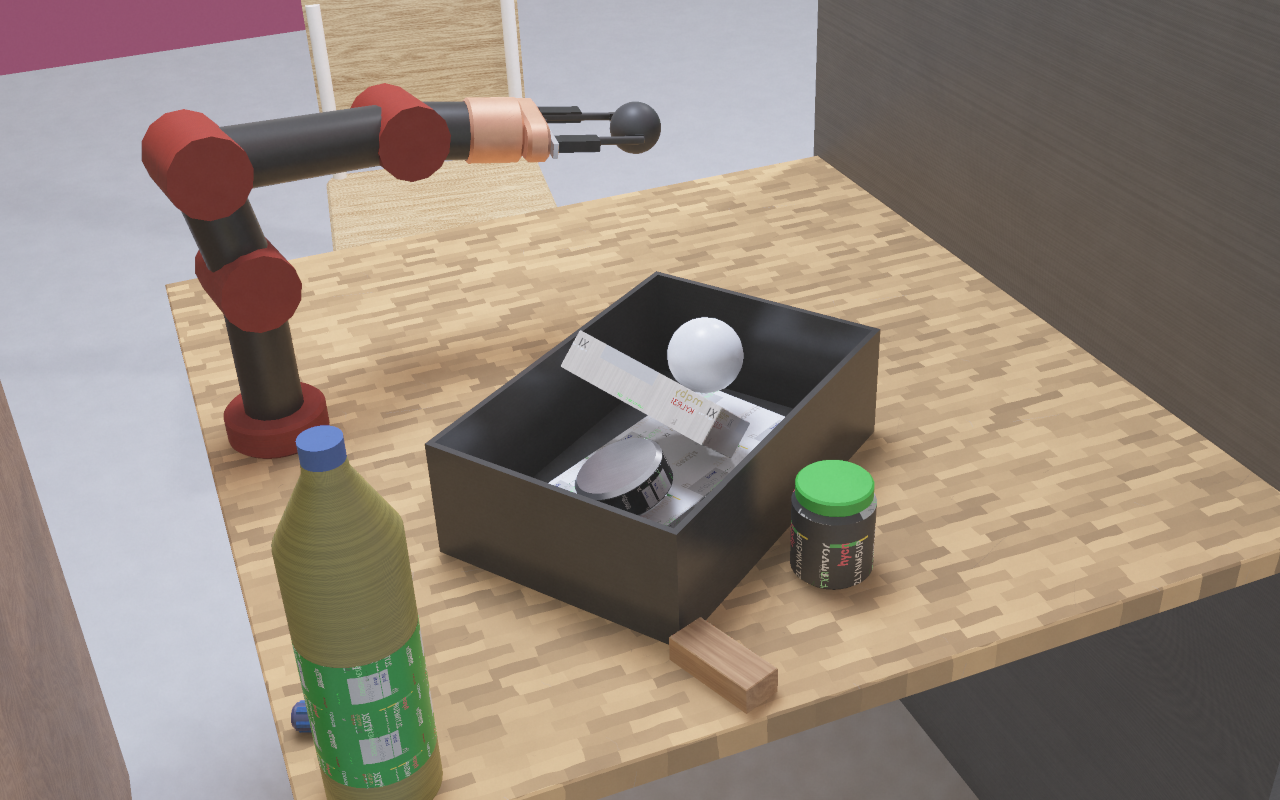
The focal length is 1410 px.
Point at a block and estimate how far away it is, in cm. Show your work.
Location: (723, 665)
Opposite edges: (678, 632), (769, 696)
Apparent span = √((769 - 678)² + (696 - 632)²) = 111 px
True span ≈ 9.2 cm
Distance from the camera = focal length × true span / apparent span = 1410 × 9.2 / 111 = 116.9 cm
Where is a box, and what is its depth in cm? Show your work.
Location: (655, 395)
Opposite edges: (570, 348), (739, 441)
Apparent span = √((739 - 570)² + (441 - 348)²) = 193 px
True span ≈ 18.0 cm
Distance from the camera = focal length × true span / apparent span = 1410 × 18.0 / 193 = 131.5 cm
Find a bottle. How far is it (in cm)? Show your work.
Location: (355, 630)
Opposite edges: (288, 626), (416, 606)
Apparent span = √((416 - 288)² + (626 - 606)²) = 130 px
True span ≈ 8.5 cm
Distance from the camera = focal length × true span / apparent span = 1410 × 8.5 / 130 = 92.2 cm
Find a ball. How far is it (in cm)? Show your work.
Location: (636, 125)
Opposite edges: (635, 102), (635, 153)
Apparent span = 153 - 102 = 51 px
True span ≈ 5.4 cm
Distance from the camera = focal length × true span / apparent span = 1410 × 5.4 / 51 = 149.3 cm
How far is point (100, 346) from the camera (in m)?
3.306
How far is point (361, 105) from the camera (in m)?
1.463
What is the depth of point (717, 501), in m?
1.162
